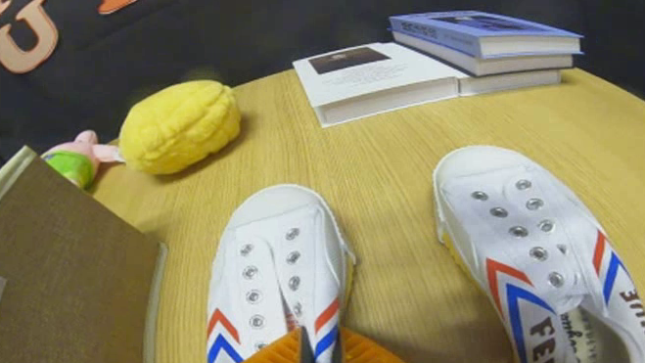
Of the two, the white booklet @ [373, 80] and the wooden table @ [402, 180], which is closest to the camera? It's the wooden table.
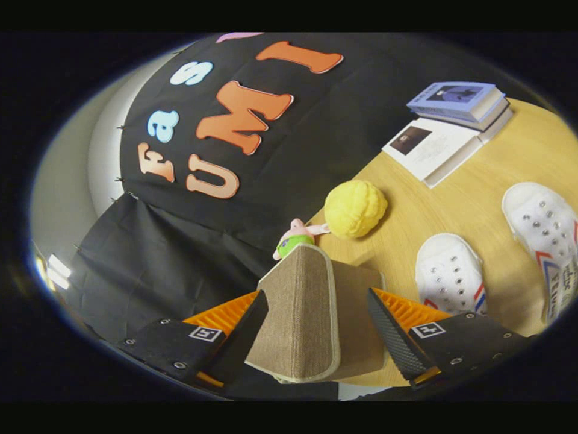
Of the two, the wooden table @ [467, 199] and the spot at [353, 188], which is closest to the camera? It's the wooden table @ [467, 199].
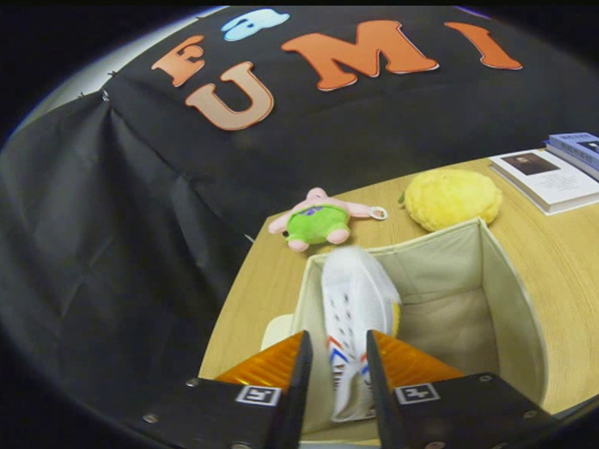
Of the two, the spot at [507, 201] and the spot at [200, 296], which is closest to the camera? It's the spot at [507, 201].
